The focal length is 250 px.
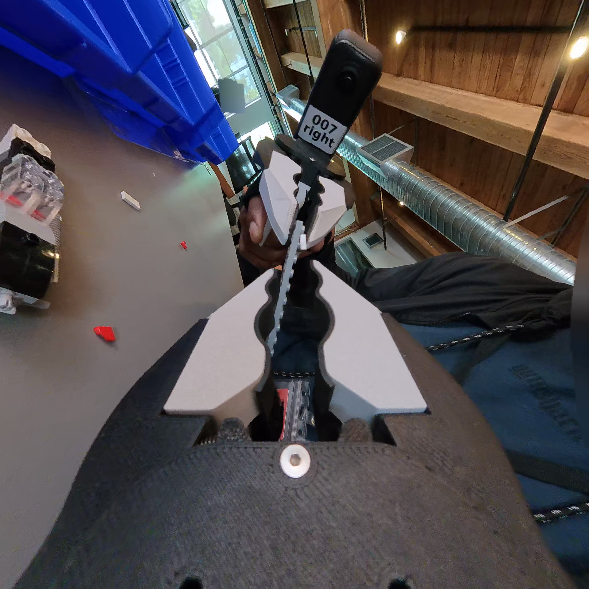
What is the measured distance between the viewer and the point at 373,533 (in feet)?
0.135

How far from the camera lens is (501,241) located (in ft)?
7.411

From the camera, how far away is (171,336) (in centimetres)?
18.1

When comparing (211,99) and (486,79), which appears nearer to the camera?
(211,99)

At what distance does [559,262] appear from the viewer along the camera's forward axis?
201.4 cm

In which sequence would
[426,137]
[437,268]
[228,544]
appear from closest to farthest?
[228,544] → [437,268] → [426,137]

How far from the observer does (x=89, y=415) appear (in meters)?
0.105

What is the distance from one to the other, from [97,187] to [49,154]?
4.9 cm

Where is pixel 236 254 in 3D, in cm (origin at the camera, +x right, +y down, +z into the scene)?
(-11.9, -8.2, 50.4)

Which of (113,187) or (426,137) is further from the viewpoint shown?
(426,137)

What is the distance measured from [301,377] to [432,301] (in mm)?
219

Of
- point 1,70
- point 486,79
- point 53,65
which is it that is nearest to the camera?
point 1,70

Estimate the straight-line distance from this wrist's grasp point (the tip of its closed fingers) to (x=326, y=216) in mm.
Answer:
42

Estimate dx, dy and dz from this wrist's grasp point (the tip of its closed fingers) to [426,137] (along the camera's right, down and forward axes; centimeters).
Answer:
(187.7, -222.3, 336.8)

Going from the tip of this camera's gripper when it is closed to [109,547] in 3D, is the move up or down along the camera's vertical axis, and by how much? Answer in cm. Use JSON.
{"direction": "down", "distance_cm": 5.7}

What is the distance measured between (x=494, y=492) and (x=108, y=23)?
0.352m

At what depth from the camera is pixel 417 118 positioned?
3507 millimetres

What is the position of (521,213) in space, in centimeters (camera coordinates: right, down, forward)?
(260.9, -93.5, 283.8)

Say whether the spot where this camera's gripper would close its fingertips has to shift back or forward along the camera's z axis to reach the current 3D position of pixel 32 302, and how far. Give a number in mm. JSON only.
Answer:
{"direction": "back", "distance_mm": 62}

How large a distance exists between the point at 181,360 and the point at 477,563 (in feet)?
0.255

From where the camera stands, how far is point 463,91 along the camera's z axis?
2.745 m

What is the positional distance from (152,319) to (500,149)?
381.4 cm

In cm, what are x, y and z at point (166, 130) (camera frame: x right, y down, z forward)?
(-21.3, -27.3, 41.0)

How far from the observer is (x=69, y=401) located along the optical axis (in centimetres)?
10.0

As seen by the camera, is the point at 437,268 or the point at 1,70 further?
the point at 437,268

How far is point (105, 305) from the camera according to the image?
5.45 inches

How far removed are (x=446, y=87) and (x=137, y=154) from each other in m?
3.984
